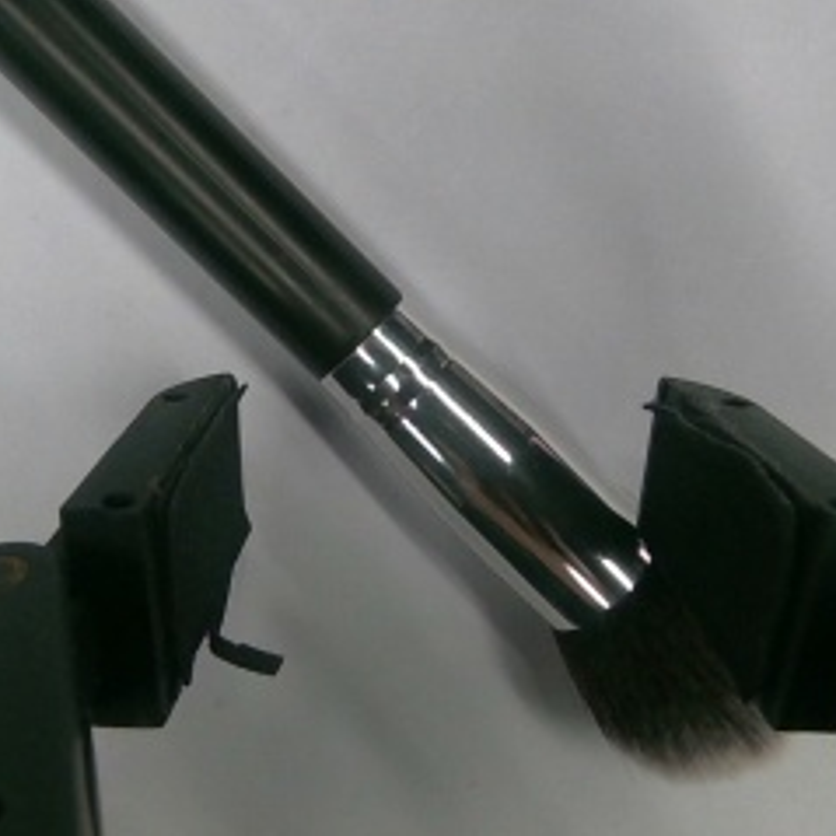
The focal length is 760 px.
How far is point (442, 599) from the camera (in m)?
0.124
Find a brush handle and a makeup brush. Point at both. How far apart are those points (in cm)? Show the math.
Brush handle: at (61, 43), depth: about 9.2 cm
Makeup brush: at (529, 515), depth: about 10.3 cm
Offset in the image plane: about 8.3 cm
Depth offset = 10.3 - 9.2 = 1.1 cm
Total distance = sqrt(offset in the image plane^2 + depth offset^2) = sqrt(8.3^2 + 1.1^2) = 8.4 cm
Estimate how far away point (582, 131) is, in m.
0.116
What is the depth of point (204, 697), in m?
0.121
